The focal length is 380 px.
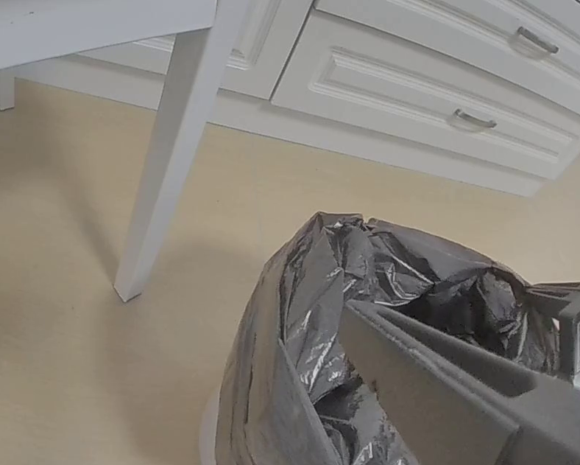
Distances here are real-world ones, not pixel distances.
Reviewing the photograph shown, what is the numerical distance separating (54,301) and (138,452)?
18.5 centimetres

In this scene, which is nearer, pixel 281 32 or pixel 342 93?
pixel 281 32

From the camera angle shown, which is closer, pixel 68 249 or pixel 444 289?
pixel 444 289

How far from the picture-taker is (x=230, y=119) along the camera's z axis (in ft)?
2.15

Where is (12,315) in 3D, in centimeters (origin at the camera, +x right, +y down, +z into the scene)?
(-28.5, 10.9, 34.7)

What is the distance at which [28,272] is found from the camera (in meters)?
0.38

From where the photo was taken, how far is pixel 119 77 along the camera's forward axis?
21.44 inches

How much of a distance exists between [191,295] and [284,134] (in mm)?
366

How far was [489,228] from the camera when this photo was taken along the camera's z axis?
0.84 metres

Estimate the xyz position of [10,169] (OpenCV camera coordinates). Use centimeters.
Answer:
(-37.8, -6.9, 42.6)

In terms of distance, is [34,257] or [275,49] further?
[275,49]

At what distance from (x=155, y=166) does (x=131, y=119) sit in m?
0.39

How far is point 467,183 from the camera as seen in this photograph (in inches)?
35.71

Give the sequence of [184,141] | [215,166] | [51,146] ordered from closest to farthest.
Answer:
[184,141] < [51,146] < [215,166]

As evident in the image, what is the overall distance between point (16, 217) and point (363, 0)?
56.1 cm

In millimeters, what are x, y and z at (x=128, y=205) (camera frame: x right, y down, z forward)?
(-217, -30, 491)

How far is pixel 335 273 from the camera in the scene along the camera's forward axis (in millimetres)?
244

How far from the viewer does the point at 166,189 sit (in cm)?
27.4

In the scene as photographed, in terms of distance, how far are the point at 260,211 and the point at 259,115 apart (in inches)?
7.22

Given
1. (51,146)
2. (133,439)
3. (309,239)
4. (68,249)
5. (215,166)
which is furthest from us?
(215,166)

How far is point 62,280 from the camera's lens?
395 millimetres

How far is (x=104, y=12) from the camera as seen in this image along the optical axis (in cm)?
11.6

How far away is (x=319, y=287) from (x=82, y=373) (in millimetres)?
281
